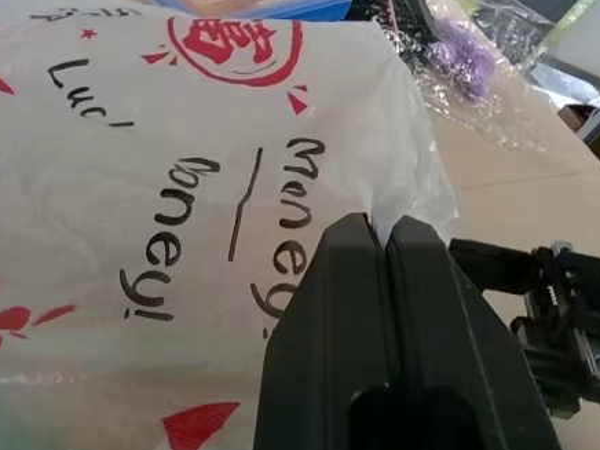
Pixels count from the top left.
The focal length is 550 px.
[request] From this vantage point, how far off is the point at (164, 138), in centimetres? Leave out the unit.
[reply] 12.1
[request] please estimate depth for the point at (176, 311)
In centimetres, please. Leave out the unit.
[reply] 10.5
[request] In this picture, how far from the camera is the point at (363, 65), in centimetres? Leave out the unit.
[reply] 14.5
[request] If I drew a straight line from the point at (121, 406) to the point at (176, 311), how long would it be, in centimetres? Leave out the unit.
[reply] 1.9
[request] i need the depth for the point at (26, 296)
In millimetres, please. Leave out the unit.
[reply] 105
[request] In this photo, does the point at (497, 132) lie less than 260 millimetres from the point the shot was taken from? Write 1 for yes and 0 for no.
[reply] 0
